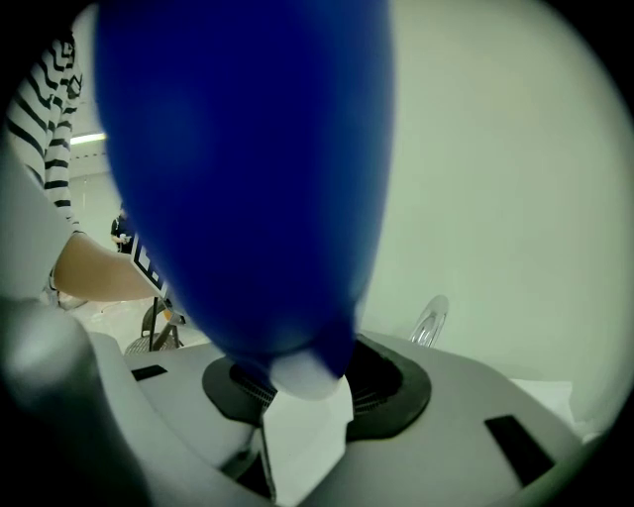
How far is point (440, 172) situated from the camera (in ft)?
1.036

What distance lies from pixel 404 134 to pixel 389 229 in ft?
1.026

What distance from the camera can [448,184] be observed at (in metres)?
0.309

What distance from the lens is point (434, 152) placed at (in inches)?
12.31

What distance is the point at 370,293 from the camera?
49.5cm

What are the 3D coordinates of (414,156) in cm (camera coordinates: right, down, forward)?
(28.7, -28.6, 35.2)

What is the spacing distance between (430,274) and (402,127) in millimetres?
466

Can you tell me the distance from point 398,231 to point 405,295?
201 mm

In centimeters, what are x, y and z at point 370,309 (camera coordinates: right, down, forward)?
(19.1, 19.9, 49.9)

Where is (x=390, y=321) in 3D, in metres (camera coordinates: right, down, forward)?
(0.247, 0.229, 0.452)

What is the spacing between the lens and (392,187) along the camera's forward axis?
0.412 m

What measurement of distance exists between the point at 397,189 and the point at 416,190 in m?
0.056

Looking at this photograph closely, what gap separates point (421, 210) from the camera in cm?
36.8

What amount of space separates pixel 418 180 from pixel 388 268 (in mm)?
281

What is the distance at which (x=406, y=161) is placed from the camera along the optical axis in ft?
1.217

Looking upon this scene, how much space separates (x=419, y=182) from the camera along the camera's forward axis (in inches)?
14.10

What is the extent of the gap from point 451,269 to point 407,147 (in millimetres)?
382

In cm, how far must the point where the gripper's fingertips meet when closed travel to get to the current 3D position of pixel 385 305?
44.3

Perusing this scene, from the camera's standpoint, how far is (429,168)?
13.11 inches
